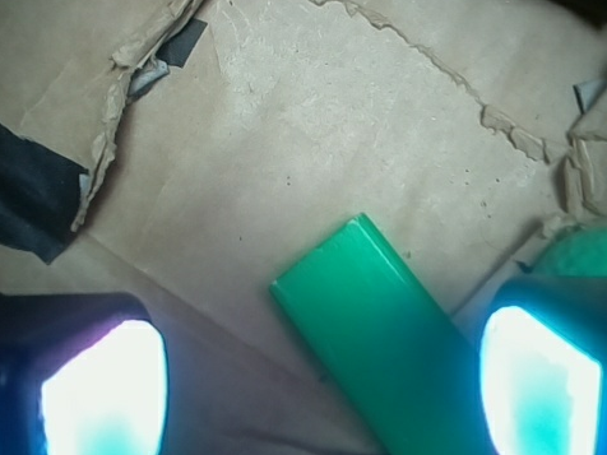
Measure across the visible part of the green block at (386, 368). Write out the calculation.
Real size ≈ 2.9 cm
Edge pixels: (349, 397), (450, 321)
Size in pixels = √((450 - 349)² + (397 - 321)²) = 126 px
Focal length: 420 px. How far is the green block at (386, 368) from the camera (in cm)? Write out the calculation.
Depth = focal length × real size / size in pixels = 420 × 2.9 / 126 = 9.7 cm
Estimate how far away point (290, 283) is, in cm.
9.7
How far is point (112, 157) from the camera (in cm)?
10.1
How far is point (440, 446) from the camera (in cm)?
9.3
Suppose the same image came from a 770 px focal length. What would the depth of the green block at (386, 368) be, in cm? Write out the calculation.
Depth = focal length × real size / size in pixels = 770 × 2.9 / 126 = 17.7 cm
